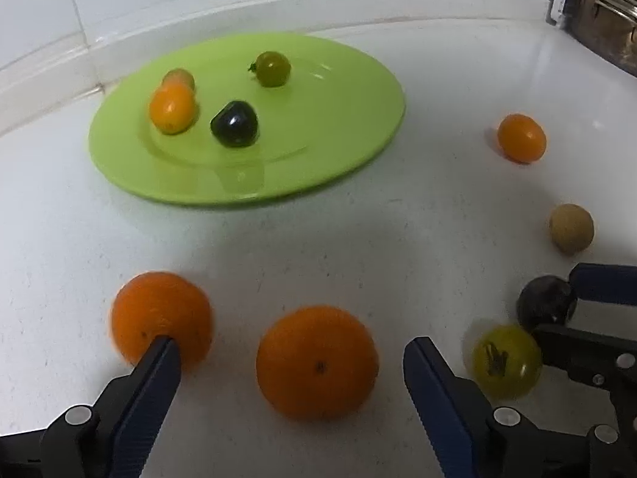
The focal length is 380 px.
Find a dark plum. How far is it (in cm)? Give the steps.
Pixel: (234, 123)
Edge pixels: (220, 109), (254, 142)
Size in pixels = sqrt((254 - 220)**2 + (142 - 109)**2) = 47 px
True size ~ 2.8 cm
Distance = focal length * true size / size in pixels = 380 * 2.8 / 47 = 22.6 cm
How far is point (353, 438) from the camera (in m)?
0.12
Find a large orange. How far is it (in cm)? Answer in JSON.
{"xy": [316, 361], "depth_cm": 11.1}
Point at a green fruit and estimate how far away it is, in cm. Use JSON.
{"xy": [507, 361], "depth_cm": 11.6}
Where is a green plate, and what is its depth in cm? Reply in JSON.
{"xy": [345, 135], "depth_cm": 21.3}
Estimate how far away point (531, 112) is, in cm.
26.0
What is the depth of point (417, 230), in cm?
18.3
